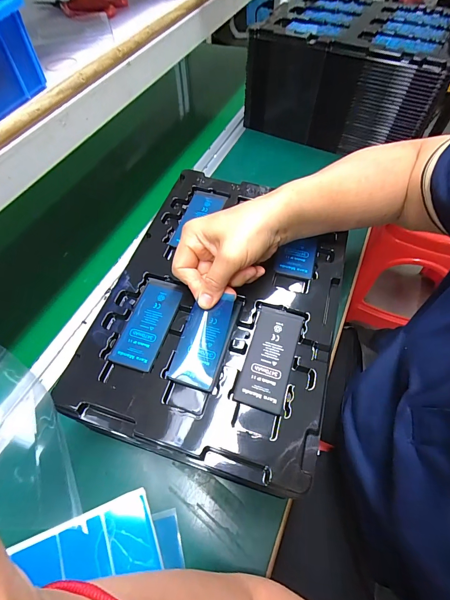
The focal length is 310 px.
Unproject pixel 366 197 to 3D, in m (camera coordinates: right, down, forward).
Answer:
(0.147, -0.106, 0.330)

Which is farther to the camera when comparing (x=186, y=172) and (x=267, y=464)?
(x=186, y=172)

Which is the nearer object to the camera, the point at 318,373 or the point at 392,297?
the point at 318,373

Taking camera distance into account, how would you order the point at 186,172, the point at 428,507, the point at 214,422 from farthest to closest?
the point at 186,172, the point at 214,422, the point at 428,507

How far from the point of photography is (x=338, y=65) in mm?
519

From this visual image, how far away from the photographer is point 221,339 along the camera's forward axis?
11.67 inches

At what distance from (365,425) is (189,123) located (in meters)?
1.114

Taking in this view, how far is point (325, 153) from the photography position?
62.4 cm

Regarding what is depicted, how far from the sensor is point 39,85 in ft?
0.942

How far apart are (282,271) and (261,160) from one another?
377 mm

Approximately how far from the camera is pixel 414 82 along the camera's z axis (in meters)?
0.484

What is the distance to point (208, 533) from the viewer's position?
0.290 metres

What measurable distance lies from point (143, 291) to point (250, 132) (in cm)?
49.2

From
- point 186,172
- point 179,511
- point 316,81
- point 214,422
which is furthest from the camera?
point 316,81

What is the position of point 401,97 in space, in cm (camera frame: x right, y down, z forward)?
(27.8, -32.0, 50.9)

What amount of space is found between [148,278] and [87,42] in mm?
275

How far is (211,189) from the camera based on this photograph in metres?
0.411

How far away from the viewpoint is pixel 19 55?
0.865 ft

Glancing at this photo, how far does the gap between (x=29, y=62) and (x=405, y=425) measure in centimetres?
46.3

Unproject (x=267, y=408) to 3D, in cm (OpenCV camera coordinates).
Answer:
(3.6, 9.4, 26.2)

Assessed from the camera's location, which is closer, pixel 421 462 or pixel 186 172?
pixel 421 462

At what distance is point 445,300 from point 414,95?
0.403 meters

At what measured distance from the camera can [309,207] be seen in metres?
0.300
